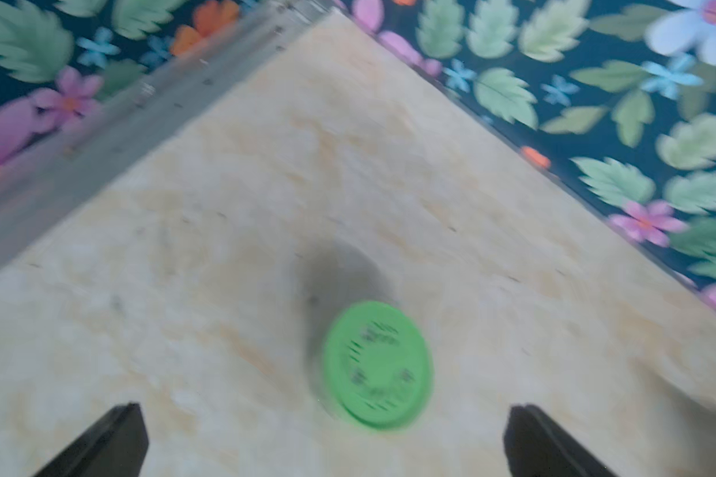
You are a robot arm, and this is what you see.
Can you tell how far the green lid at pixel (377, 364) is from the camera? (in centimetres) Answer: 22.8 cm
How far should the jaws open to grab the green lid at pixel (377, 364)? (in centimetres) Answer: 6.8 cm
